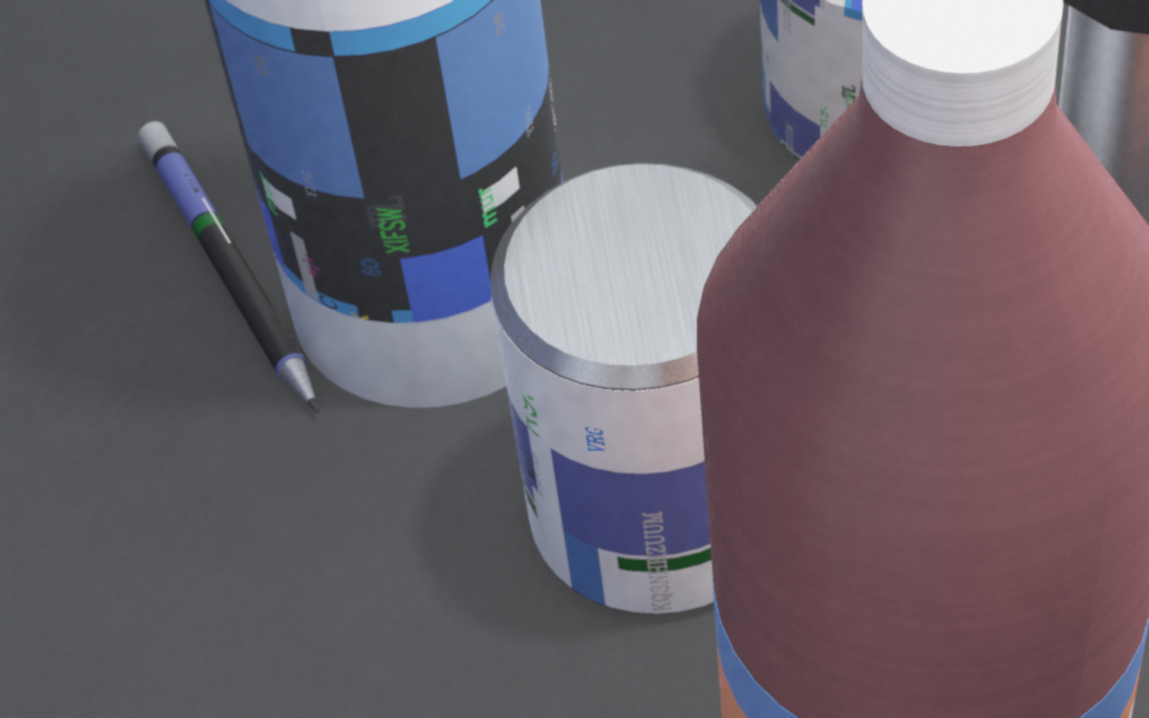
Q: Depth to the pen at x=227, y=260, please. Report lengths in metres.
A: 0.756
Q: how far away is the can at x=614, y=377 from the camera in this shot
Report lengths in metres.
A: 0.590
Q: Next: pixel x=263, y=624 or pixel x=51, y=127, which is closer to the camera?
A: pixel x=263, y=624
